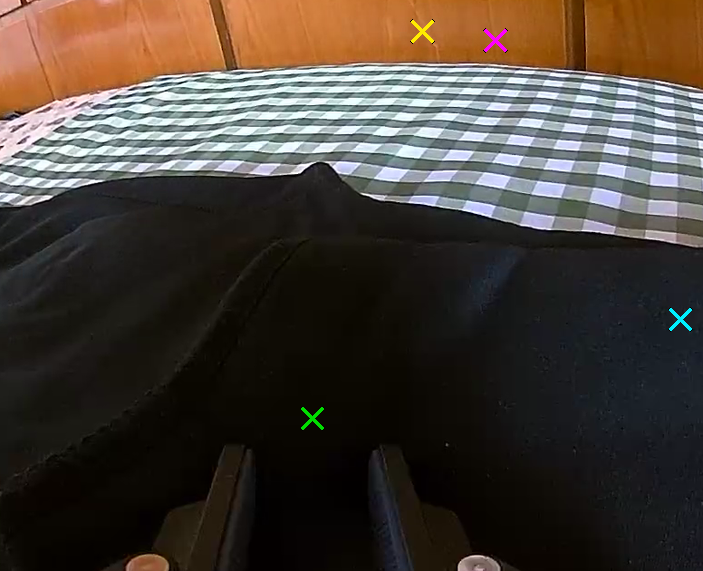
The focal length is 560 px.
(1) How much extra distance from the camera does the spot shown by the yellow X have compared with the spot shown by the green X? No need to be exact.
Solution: 36 centimetres
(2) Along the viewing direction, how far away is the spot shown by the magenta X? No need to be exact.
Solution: 48 centimetres
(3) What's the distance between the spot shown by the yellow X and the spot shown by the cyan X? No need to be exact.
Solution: 45 centimetres
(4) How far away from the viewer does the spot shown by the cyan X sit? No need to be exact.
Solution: 14 centimetres
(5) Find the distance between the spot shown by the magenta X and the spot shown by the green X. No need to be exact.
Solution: 45 centimetres
